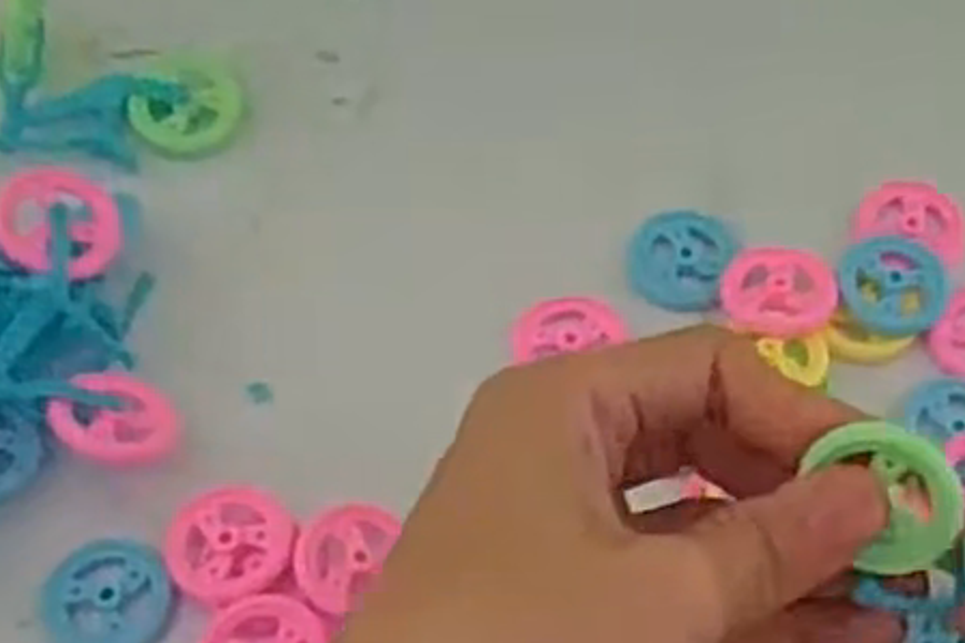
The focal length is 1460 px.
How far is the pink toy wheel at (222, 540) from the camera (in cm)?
34.7
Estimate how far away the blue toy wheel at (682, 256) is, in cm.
39.2
